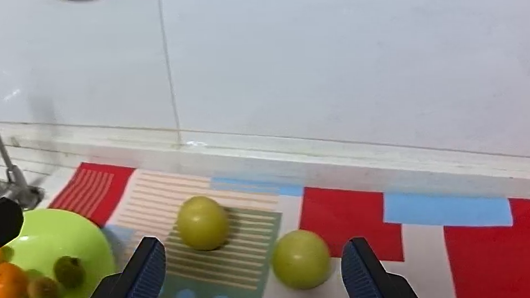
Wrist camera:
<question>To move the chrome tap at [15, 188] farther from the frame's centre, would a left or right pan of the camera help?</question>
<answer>right</answer>
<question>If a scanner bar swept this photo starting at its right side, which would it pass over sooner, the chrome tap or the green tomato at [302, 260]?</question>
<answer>the green tomato</answer>
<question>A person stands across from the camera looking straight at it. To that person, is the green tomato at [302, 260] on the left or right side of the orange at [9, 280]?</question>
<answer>left</answer>
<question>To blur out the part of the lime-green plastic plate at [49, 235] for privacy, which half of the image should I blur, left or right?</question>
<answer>left</answer>
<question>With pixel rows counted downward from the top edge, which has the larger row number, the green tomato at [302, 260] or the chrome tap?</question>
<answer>the green tomato</answer>
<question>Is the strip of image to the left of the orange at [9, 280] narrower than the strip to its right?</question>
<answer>yes</answer>
